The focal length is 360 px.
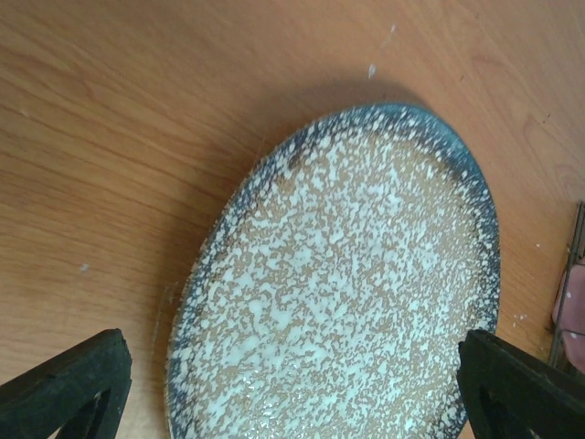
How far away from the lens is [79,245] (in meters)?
0.139

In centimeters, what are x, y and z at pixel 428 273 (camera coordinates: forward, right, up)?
(25.9, 10.1, -3.8)

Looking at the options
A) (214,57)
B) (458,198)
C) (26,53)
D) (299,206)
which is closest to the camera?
(26,53)

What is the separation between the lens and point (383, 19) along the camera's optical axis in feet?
0.722

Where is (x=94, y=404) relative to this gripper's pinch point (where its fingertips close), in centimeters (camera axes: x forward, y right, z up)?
(-1.4, -4.6, -0.7)

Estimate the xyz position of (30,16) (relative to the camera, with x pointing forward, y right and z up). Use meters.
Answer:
(0.124, -0.091, 0.072)

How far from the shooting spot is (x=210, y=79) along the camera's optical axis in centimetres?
16.3

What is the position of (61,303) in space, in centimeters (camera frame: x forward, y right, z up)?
(13.8, -8.9, -3.2)

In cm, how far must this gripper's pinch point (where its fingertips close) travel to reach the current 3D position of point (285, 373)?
11.0

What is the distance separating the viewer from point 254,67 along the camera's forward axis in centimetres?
17.5

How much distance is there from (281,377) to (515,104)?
31.6 cm

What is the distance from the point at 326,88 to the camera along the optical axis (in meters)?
0.201

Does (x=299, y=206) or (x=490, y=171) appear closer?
(x=299, y=206)

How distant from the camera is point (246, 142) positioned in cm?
17.6

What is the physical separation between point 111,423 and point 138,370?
77 mm

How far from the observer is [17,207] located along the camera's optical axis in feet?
0.418

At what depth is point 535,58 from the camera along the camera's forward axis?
1.109 feet

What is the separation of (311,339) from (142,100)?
149 mm

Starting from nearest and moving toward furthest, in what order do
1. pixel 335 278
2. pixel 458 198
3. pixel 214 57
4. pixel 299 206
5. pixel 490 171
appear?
1. pixel 214 57
2. pixel 299 206
3. pixel 335 278
4. pixel 458 198
5. pixel 490 171

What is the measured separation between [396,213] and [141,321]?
0.162m

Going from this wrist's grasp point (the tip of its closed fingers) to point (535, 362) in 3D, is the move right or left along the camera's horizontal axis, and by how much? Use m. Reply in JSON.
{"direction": "right", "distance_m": 0.049}

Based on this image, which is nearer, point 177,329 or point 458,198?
point 177,329

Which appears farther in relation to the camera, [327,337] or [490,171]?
[490,171]

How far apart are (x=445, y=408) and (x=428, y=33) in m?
0.284

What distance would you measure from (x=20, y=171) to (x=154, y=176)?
4.6 centimetres

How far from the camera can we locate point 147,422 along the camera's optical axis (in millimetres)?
162

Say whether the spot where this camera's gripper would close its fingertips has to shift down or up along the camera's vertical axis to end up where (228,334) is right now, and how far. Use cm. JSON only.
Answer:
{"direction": "down", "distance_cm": 1.9}
